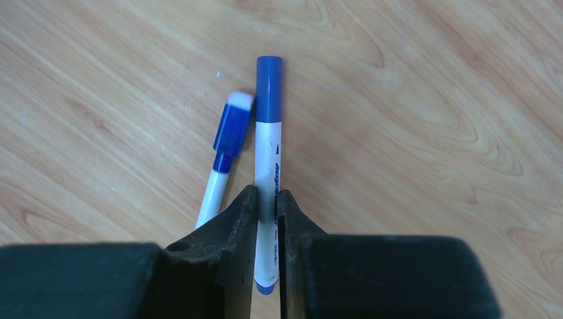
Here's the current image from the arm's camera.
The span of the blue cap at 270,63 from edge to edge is 0.012 metres.
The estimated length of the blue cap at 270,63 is 0.029 metres.
